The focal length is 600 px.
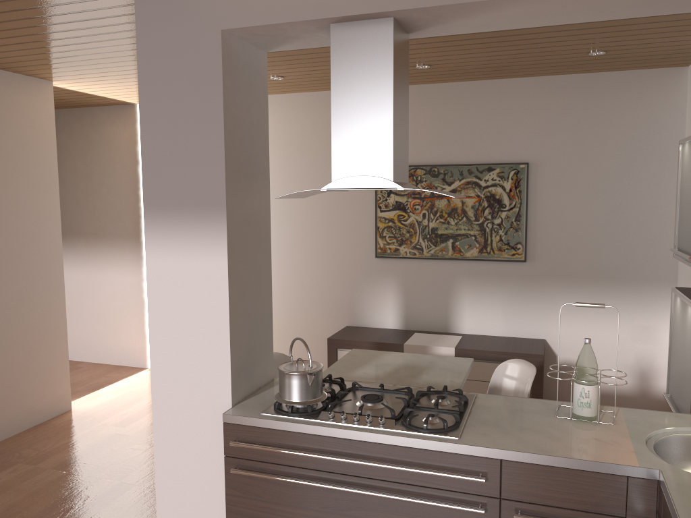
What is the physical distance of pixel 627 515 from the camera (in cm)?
195

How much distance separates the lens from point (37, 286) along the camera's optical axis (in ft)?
15.3

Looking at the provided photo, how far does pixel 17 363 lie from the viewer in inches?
178

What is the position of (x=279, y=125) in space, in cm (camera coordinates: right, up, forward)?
(-60, 122, 547)

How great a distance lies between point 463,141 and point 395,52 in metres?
2.85

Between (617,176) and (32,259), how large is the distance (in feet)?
15.0

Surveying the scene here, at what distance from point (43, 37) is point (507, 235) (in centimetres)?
356

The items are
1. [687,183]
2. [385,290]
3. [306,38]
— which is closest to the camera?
[306,38]

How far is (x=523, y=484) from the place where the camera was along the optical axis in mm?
2054

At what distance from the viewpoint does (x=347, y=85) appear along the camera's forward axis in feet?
7.45

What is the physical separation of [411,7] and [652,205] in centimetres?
326

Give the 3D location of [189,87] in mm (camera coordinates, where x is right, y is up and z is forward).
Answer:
(-626, 691, 2408)

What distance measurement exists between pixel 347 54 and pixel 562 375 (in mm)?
3599

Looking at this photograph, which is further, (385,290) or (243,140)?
(385,290)

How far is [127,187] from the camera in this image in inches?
240

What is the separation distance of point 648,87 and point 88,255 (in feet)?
18.0

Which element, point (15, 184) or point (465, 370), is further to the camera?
point (15, 184)

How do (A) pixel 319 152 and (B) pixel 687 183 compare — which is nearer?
(B) pixel 687 183

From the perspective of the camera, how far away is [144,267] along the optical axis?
6121mm

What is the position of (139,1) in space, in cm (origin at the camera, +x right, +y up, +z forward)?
(-84, 105, 244)

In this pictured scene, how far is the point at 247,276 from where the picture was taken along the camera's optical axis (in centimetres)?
260

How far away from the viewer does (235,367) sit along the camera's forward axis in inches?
99.1

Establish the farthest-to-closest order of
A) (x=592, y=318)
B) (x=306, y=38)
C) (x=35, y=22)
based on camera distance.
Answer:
(x=592, y=318) > (x=35, y=22) > (x=306, y=38)
